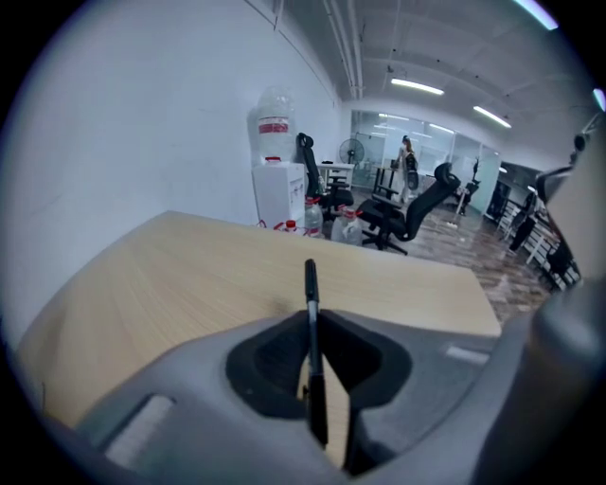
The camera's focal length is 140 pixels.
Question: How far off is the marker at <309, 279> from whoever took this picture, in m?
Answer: About 0.13 m.

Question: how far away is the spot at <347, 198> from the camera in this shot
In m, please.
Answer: 1.62 m, roughly.

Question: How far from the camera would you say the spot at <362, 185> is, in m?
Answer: It's roughly 4.54 m from the lens.

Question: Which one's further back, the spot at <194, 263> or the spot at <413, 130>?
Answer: The spot at <413, 130> is deeper.

